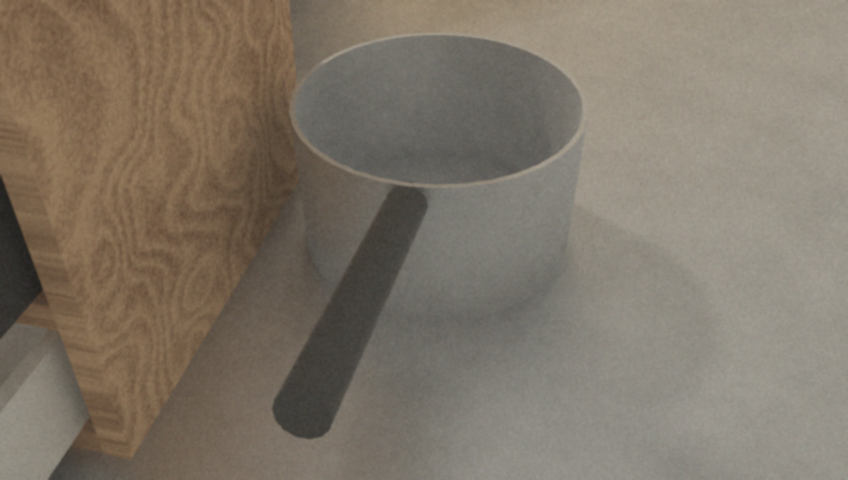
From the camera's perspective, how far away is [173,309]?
0.45 metres

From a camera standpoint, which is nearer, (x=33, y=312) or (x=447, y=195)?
(x=33, y=312)

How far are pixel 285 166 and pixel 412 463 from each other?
0.23 m

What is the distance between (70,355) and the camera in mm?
391

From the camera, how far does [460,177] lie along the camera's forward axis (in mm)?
608

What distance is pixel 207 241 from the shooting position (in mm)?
481

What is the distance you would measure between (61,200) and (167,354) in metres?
0.13

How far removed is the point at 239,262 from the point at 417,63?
0.576ft

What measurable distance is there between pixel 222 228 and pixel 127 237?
0.10 m

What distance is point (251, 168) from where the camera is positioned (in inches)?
20.67

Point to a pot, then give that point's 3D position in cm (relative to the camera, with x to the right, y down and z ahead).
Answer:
(464, 231), at (2.1, -0.4, 46.4)

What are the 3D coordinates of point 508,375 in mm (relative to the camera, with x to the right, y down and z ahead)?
(45, 72, 475)

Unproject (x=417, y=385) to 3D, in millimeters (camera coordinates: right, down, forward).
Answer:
(-3, 77, 469)

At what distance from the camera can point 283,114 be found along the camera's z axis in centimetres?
56.3

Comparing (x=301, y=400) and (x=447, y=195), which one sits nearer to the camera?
(x=301, y=400)

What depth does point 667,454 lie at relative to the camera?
17.14 inches

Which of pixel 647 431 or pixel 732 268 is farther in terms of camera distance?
pixel 732 268

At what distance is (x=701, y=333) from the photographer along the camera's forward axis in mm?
499
